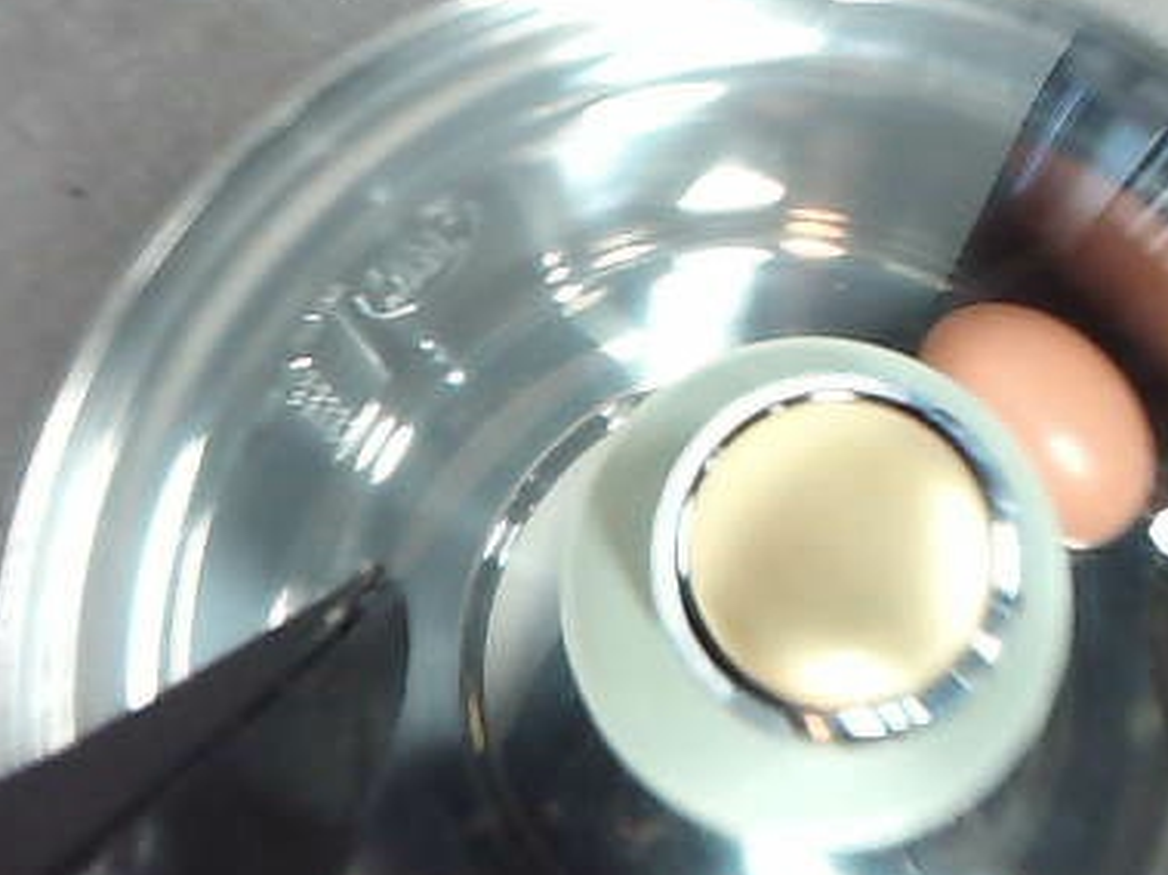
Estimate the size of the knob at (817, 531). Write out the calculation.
Real size ≈ 3.9 cm
Edges: (728, 442), (952, 667)
Size in pixels = √((952 - 728)² + (667 - 442)²) = 317 px
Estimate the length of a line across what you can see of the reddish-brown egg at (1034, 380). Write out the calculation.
Real size ≈ 5.7 cm
Edges: (976, 305), (1138, 515)
Size in pixels = √((1138 - 976)² + (515 - 305)²) = 265 px
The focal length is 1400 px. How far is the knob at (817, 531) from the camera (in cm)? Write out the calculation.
Distance from the camera = focal length · real size / size in pixels = 1400 · 3.9 / 317 = 17.2 cm
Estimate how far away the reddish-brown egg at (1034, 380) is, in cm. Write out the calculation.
Distance from the camera = focal length · real size / size in pixels = 1400 · 5.7 / 265 = 30.1 cm
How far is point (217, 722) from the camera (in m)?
0.098
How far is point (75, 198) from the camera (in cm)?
38.1
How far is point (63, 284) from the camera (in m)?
0.374
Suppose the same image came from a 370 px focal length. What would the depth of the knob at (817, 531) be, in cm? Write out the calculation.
Distance from the camera = focal length · real size / size in pixels = 370 · 3.9 / 317 = 4.6 cm
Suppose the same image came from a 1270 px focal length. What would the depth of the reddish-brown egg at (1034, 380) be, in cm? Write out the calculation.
Distance from the camera = focal length · real size / size in pixels = 1270 · 5.7 / 265 = 27.3 cm
